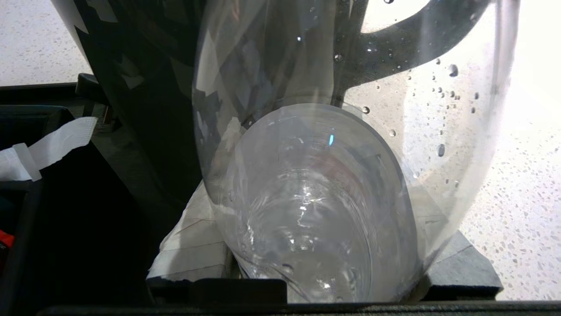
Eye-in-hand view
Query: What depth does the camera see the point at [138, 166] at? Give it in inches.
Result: approx. 8.7 inches
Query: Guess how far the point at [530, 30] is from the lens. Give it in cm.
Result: approx. 34.8 centimeters
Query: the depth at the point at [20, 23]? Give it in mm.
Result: approx. 287 millimeters
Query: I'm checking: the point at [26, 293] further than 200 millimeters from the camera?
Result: nope
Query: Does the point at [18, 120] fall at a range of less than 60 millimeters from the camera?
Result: nope
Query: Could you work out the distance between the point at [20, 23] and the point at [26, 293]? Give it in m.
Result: approx. 0.321 meters
